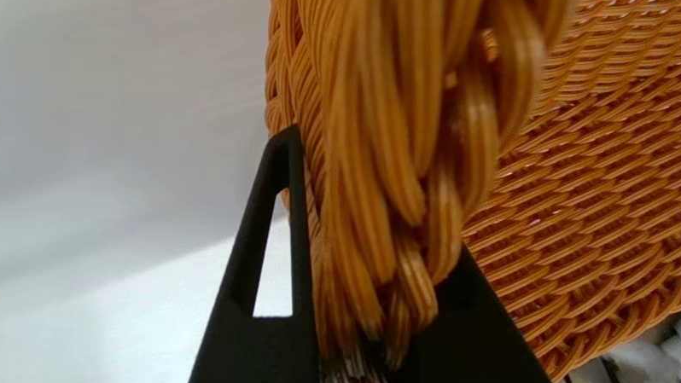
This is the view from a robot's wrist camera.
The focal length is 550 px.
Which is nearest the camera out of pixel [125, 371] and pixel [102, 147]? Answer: Pixel [102, 147]
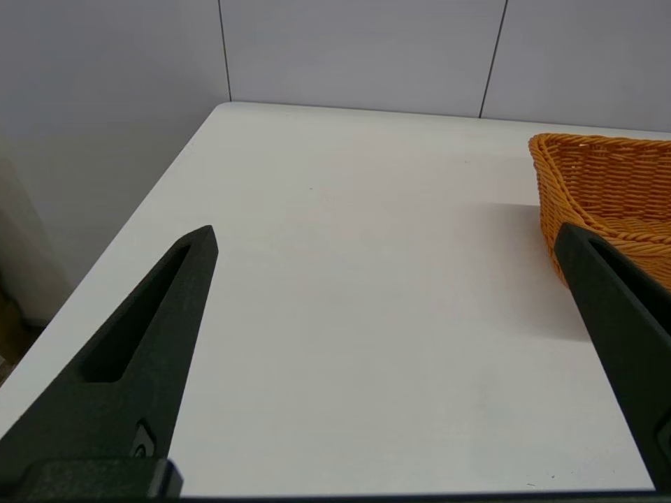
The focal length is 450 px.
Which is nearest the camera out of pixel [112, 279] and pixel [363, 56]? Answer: Pixel [112, 279]
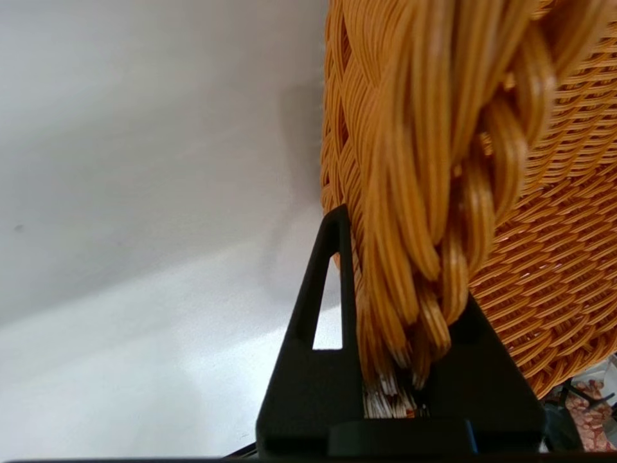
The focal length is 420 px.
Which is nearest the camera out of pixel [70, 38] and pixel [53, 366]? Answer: Pixel [70, 38]
